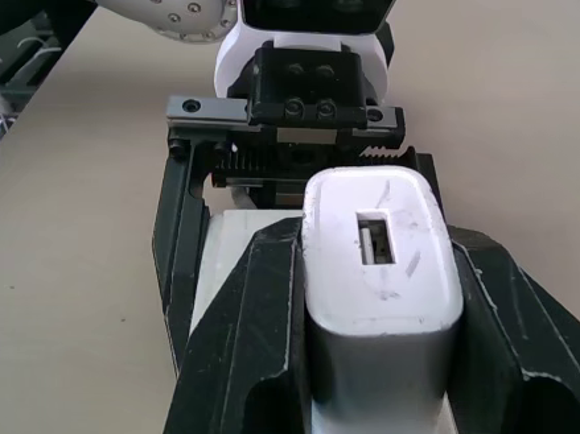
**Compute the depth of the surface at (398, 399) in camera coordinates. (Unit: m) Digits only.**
0.078

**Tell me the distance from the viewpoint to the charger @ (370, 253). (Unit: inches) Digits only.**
3.1

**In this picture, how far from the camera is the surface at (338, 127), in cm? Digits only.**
16.3

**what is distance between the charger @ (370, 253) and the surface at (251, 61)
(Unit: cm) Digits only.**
12.4

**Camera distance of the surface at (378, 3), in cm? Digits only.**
14.0

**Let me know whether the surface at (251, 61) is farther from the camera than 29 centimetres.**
Nope.

